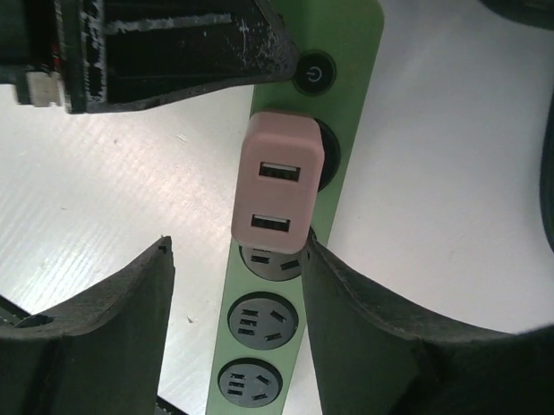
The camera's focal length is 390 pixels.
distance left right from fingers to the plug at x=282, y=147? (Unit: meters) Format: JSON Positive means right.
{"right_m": 0.014}
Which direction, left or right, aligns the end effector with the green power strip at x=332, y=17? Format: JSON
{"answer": "right"}
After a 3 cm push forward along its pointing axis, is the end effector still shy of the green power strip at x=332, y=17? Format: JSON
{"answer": true}
